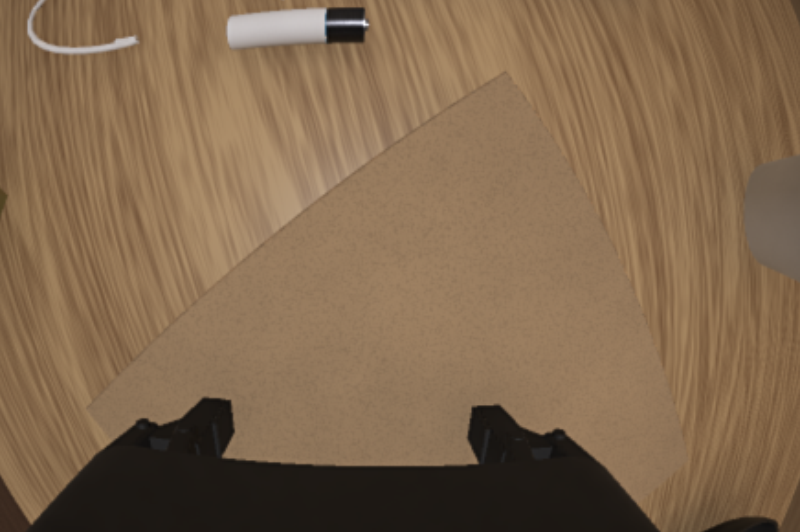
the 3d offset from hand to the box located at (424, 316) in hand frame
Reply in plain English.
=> The fingertips need to go 1.0 inches right, 1.5 inches up and 0.1 inches forward.
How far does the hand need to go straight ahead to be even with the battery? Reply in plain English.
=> Something like 0.4 inches.
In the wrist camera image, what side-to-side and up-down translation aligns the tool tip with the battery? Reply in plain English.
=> Move 0.7 inches left and 5.5 inches up.
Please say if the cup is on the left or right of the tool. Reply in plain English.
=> Right!
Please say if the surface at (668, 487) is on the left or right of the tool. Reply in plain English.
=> For the surface at (668, 487), it's right.
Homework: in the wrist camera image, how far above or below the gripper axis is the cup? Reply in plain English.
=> Approximately 3.3 inches up.
